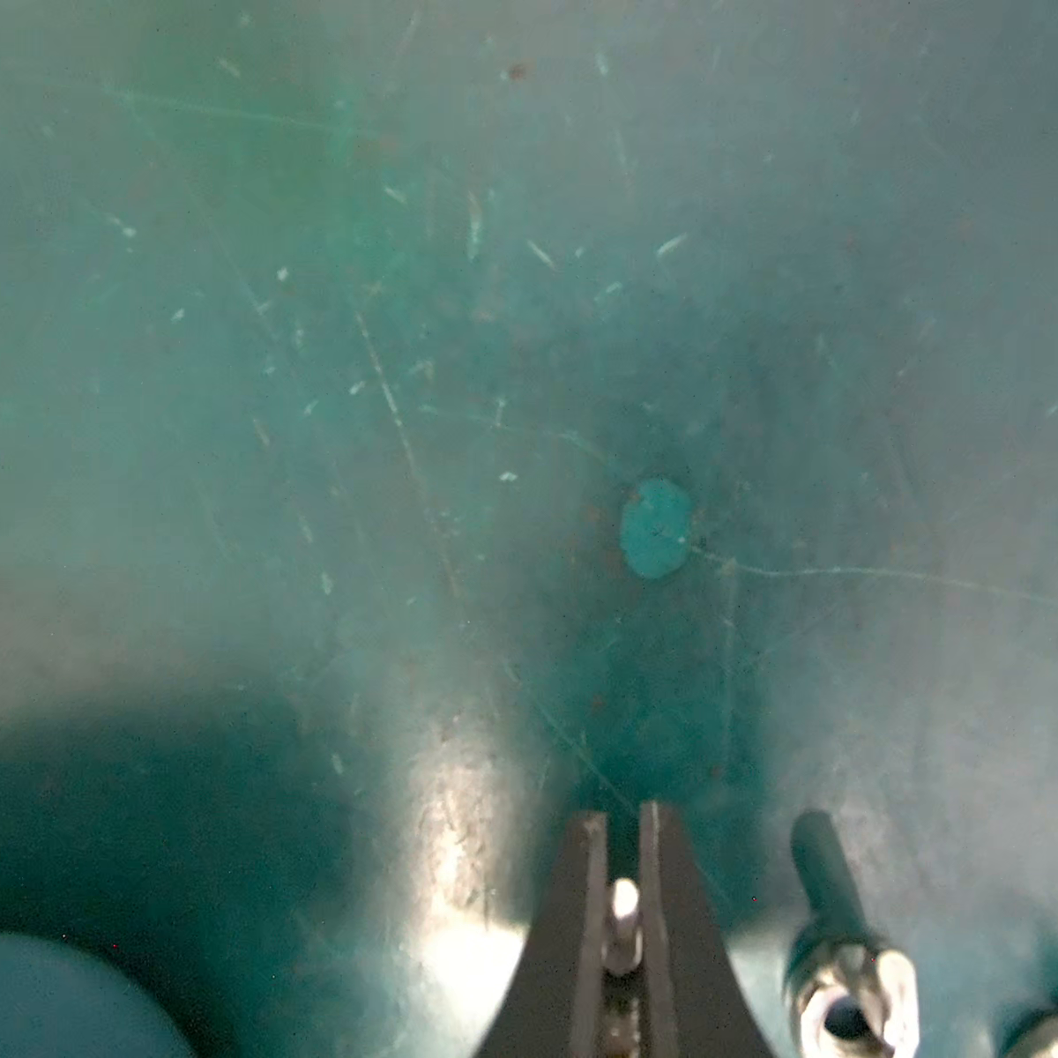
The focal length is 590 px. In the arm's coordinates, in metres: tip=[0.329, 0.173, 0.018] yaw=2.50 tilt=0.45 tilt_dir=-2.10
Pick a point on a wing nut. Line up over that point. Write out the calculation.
Wing nut: pixel (622, 901)
Spot straight below the gripper: (585, 838)
Error right in the image ≈ 0.006 m
Error up in the image ≈ 0.003 m
Image right, in the arm's axes = (cos(yaw), sin(yaw)) = (cos(2.50), sin(2.50)) = (-0.801, 0.598)
Image up, in the arm's axes = (-sin(yaw), cos(yaw)) = (-0.598, -0.801)
Move = error right × image right + error up × image up = 0.006 × (-0.801, 0.598) + 0.003 × (-0.598, -0.801) = (-0.007, 0.001) m
Goal = tip + move = (0.329, 0.173) + (-0.007, 0.001) = (0.322, 0.174) m
Distance to move = √((-0.007)² + 0.001²) = 0.007 m
Lined up already (within 0.02 m)? 0.007 < 0.02, so yes
